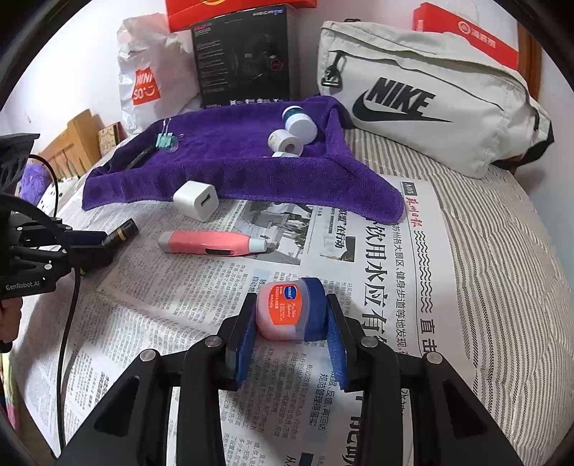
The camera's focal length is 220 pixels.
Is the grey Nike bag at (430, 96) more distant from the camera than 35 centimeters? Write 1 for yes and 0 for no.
0
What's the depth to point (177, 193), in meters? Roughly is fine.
around 0.17 meters
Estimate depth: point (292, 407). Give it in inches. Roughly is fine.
around 3 inches
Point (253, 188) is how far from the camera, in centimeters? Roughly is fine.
around 18 centimeters
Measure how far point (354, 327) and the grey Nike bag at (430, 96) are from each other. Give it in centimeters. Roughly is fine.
around 29 centimeters
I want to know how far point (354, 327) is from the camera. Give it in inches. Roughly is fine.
around 3 inches
